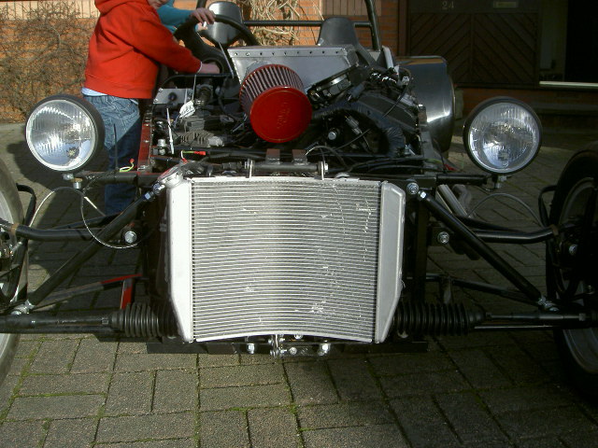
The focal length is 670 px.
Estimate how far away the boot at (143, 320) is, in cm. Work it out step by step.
Edge pixels: (108, 323), (176, 323)
Real span ≈ 12.6 cm
Apparent span = 176 - 108 = 68 px
Depth = focal length · real span / apparent span = 670 · 12.6 / 68 = 124.1 cm
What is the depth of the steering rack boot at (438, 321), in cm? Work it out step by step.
Edge pixels: (393, 318), (483, 320)
Real span ≈ 16.6 cm
Apparent span = √((483 - 393)² + (320 - 318)²) = 90 px
Depth = focal length · real span / apparent span = 670 · 16.6 / 90 = 123.6 cm
